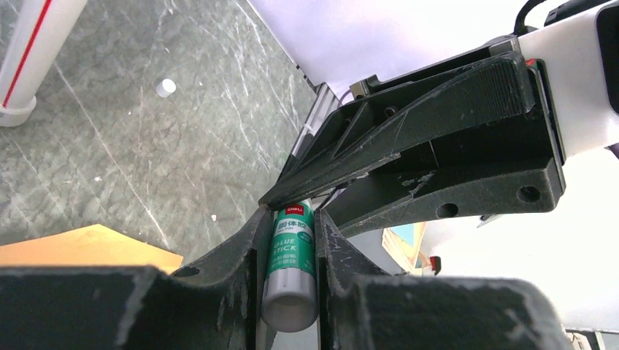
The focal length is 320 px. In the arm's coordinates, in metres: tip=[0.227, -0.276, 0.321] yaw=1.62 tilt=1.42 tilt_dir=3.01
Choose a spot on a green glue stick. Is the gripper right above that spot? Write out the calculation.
Green glue stick: pixel (292, 251)
Spot straight below the gripper: (87, 273)
Error right in the image ≈ -0.019 m, after correcting for the viewing angle (in raw pixels, the point is right of the landing spot)
Error up in the image ≈ -0.024 m, after correcting for the viewing angle (in raw pixels, the point is above the landing spot)
Image right, in the arm's axes = (cos(yaw), sin(yaw)) = (cos(1.62), sin(1.62)) = (-0.049, 0.999)
Image up, in the arm's axes = (-sin(yaw), cos(yaw)) = (-0.999, -0.049)
Move = error right × image right + error up × image up = -0.019 × (-0.049, 0.999) + (-0.024) × (-0.999, -0.049) = (0.025, -0.018) m
Goal = tip + move = (0.227, -0.276) + (0.025, -0.018) = (0.252, -0.294) m
Length of the move = √(0.025² + (-0.018)²) = 0.031 m
Lined up (within 0.02 m)? 0.031 ≥ 0.02, so no
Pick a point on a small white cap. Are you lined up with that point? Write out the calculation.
Small white cap: pixel (165, 87)
Spot straight below the gripper: (87, 273)
Error right in the image ≈ 0.020 m
Error up in the image ≈ 0.252 m
Image right, in the arm's axes = (cos(yaw), sin(yaw)) = (cos(1.62), sin(1.62)) = (-0.049, 0.999)
Image up, in the arm's axes = (-sin(yaw), cos(yaw)) = (-0.999, -0.049)
Move = error right × image right + error up × image up = 0.020 × (-0.049, 0.999) + 0.252 × (-0.999, -0.049) = (-0.253, 0.008) m
Goal = tip + move = (0.227, -0.276) + (-0.253, 0.008) = (-0.026, -0.268) m
Length of the move = √((-0.253)² + 0.008²) = 0.253 m
Lined up (within 0.02 m)? 0.253 ≥ 0.02, so no
